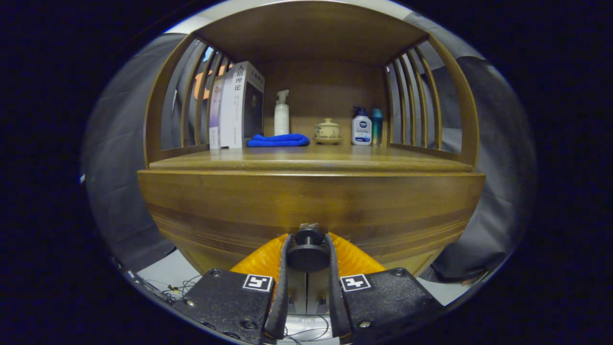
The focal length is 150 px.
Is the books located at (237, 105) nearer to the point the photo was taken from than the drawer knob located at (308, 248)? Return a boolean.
false
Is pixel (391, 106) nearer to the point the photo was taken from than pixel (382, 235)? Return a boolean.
false
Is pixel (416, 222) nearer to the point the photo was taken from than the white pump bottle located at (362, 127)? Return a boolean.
true
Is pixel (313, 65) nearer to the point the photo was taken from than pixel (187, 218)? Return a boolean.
false
